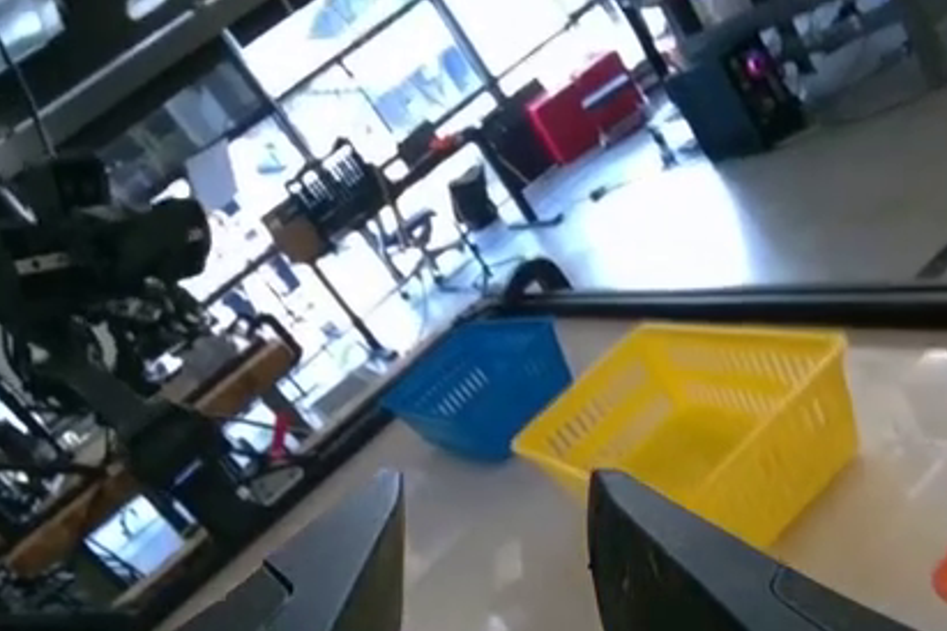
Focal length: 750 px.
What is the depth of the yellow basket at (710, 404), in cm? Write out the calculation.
Actual span: about 16.4 cm
Edge pixels: (532, 421), (856, 444)
Span in pixels = sqrt((856 - 532)^2 + (444 - 421)^2) = 325 px
Distance from the camera = focal length * actual span / span in pixels = 750 * 16.4 / 325 = 37.8 cm
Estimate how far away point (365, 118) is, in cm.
357.2
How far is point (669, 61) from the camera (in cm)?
359.0
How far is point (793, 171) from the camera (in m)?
2.93
